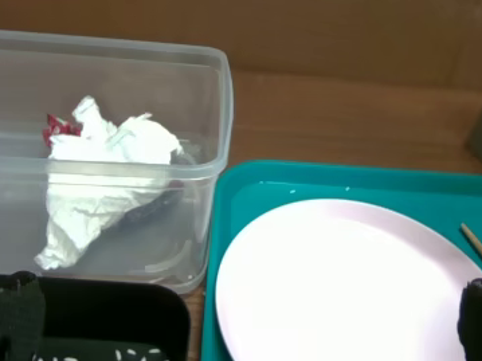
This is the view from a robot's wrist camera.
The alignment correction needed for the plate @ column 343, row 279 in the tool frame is 6.3cm right and 14.7cm down.
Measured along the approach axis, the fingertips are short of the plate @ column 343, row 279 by 16.0cm.
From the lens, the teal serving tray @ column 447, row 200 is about 40.2cm away.
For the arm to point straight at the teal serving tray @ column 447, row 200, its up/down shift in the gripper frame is 15.3cm down.
